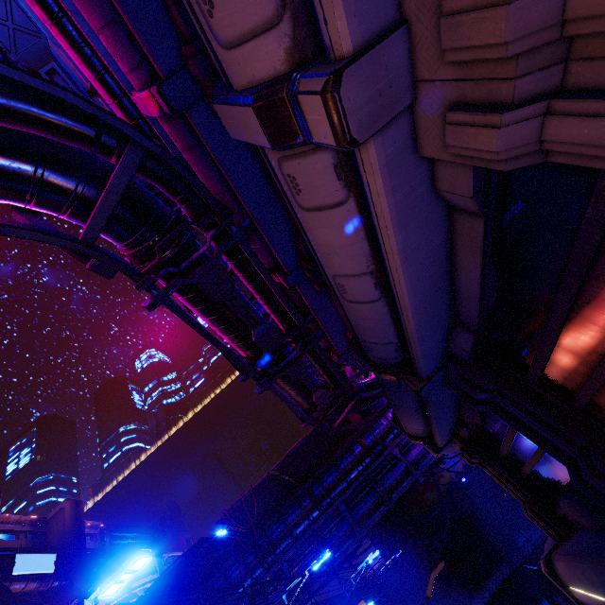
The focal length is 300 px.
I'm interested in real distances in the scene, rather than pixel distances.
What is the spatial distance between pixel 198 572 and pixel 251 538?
378 cm

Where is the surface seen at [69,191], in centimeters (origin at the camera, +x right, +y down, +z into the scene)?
(-406, -193, 527)

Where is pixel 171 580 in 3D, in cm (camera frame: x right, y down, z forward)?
(-795, 1690, 1836)

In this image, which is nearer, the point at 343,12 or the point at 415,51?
the point at 343,12

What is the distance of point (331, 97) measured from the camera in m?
1.89

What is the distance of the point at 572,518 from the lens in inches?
259

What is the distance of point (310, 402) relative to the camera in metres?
13.2

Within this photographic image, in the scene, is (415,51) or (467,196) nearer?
(415,51)

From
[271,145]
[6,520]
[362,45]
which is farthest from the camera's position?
[6,520]

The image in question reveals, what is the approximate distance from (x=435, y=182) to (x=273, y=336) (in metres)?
7.02

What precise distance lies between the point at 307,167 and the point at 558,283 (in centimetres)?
271

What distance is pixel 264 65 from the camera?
224cm

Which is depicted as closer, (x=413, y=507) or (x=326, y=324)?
(x=326, y=324)

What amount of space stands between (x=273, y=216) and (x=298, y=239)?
0.95 meters

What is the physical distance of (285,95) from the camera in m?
2.20

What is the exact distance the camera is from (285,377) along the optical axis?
1134 centimetres

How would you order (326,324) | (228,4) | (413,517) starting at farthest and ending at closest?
(413,517), (326,324), (228,4)

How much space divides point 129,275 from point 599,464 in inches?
311

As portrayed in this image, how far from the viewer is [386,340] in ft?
16.8

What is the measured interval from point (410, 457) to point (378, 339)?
18.9m

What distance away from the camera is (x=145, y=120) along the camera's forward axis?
24.3 ft

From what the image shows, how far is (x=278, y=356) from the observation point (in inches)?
411

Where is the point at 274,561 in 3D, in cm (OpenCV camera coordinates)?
(-185, 1716, 2008)
